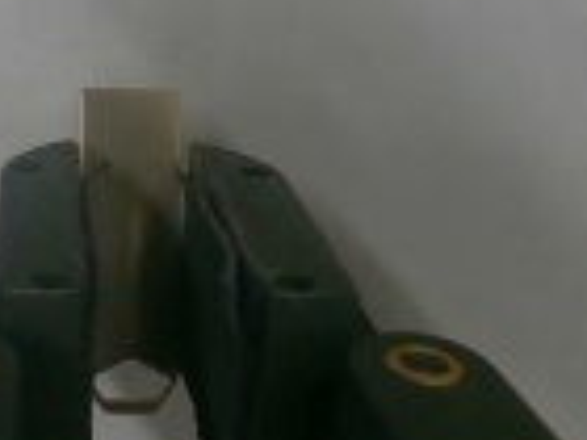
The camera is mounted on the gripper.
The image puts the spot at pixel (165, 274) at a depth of 94mm.
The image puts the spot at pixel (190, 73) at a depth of 129mm.
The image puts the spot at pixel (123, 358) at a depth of 93mm.
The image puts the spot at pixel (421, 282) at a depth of 132mm.
